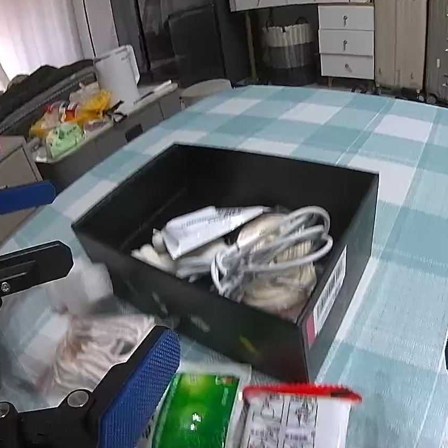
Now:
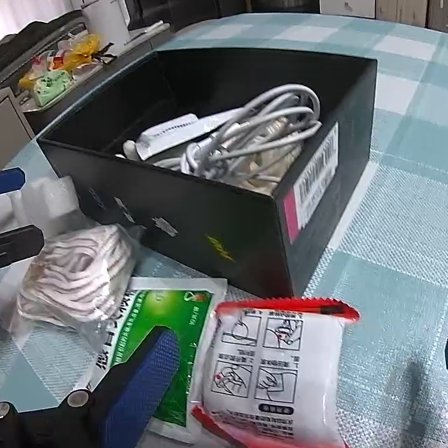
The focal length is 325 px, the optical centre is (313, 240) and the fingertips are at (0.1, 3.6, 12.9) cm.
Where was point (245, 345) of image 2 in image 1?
[272, 423]
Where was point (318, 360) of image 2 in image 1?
[330, 434]
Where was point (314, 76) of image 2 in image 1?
[324, 185]
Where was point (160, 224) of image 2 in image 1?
[195, 320]
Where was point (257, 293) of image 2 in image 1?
[276, 376]
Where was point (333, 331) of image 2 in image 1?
[341, 412]
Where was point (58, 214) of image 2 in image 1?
[95, 298]
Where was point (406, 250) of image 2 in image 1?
[401, 339]
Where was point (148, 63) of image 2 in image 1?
[167, 157]
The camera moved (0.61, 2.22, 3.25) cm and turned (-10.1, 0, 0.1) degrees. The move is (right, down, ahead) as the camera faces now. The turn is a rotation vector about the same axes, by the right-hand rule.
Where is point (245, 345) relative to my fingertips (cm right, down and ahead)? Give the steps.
Match in image 1: (272, 423)
Lens distortion: significant, but it mostly cancels in the depth
Without the rotation = (272, 423) rotated by (10.1, 0, -0.1) degrees = (275, 354)
Shift in x = 275 - 245 = 30 px
Pixels from centre = 275 - 313 = -38 px
Depth = (focal length * move right - pixels from centre * move ahead) / shift = (325 * 0.61 - (-38) * 3.25) / 30 = (198.25 - (-123.5)) / 30 = 321.75 / 30 = 10.7 cm
Right of the camera: about -2.4 cm
Down from the camera: about 3.6 cm
Offset = (right, down, depth) - fingertips = (-2.4, 3.6, 10.7) - (0.1, 3.6, 12.9) = (-2.5, 0.0, -2.2) cm
Would closing now pinch that exact spot? maybe
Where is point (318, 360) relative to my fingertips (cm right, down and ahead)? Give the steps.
Match in image 1: (330, 434)
Lens distortion: too large to triangulate
Depth: about 11.2 cm
Right of the camera: about 0.2 cm
Down from the camera: about 4.3 cm
Offset = (right, down, depth) - fingertips = (0.2, 4.3, 11.2) - (0.1, 3.6, 12.9) = (0.1, 0.7, -1.7) cm
Would closing now pinch that exact spot? yes
